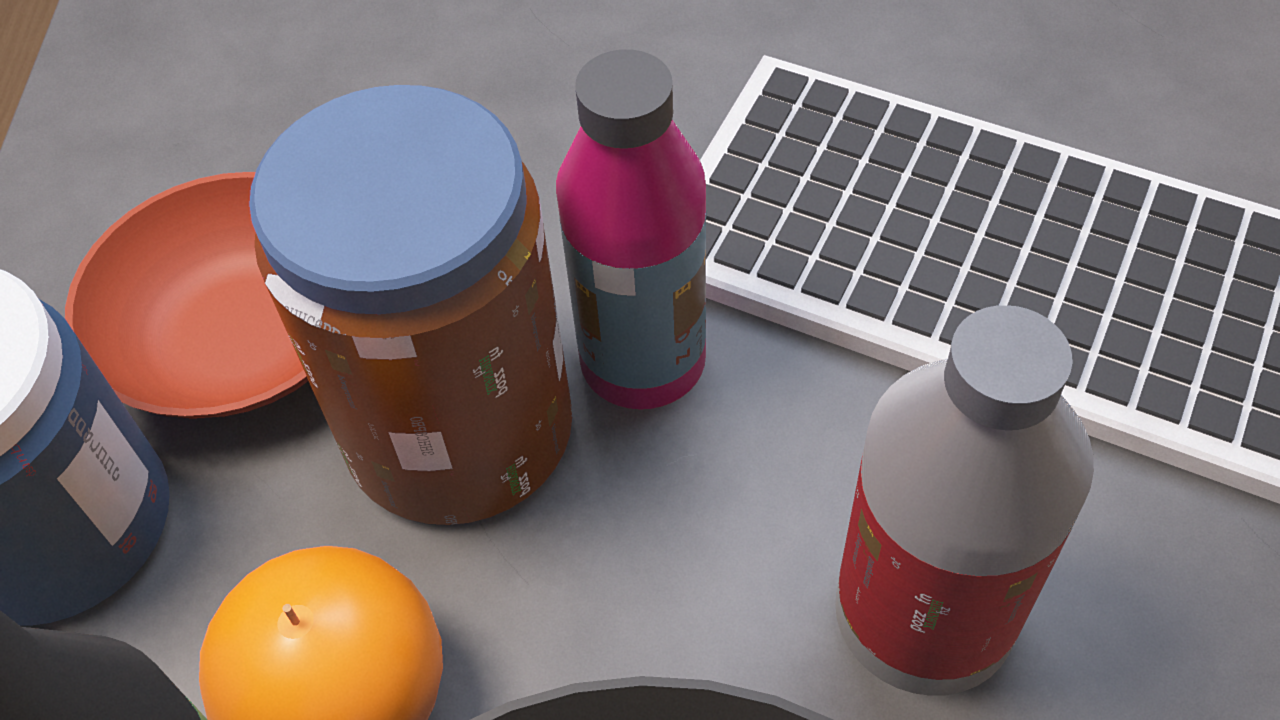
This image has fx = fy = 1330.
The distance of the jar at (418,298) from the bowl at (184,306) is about 210 mm.
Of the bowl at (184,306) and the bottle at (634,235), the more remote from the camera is the bowl.
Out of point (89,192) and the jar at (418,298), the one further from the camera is point (89,192).
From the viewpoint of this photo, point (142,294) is 548 mm away.
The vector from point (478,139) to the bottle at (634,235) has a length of 61 mm.
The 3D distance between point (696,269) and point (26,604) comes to 258 mm.
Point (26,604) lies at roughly 459 mm from the camera.
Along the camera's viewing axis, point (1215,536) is 480 mm out.
